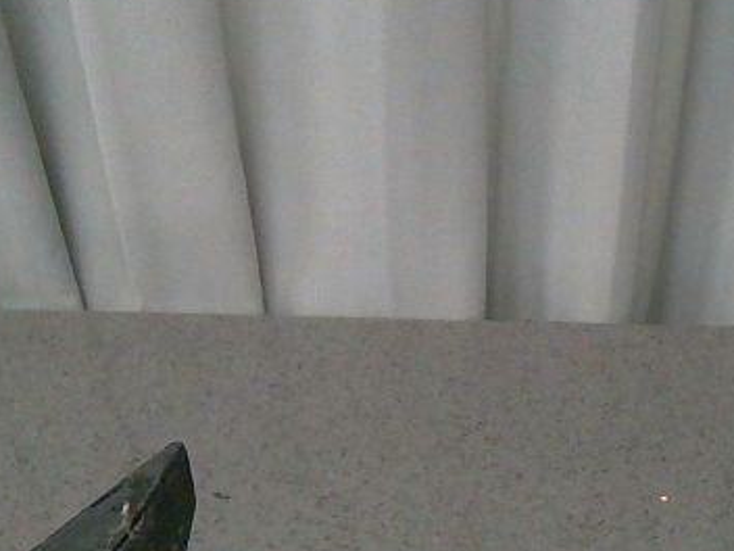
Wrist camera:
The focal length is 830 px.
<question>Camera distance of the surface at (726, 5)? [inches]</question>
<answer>20.7 in</answer>
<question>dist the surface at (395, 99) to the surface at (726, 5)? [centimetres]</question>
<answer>22.7 cm</answer>
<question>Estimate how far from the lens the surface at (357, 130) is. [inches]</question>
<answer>22.1 in</answer>
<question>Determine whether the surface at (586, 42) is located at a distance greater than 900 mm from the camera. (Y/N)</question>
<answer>N</answer>
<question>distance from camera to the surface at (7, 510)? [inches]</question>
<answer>19.3 in</answer>
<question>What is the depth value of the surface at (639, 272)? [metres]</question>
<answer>0.619 m</answer>
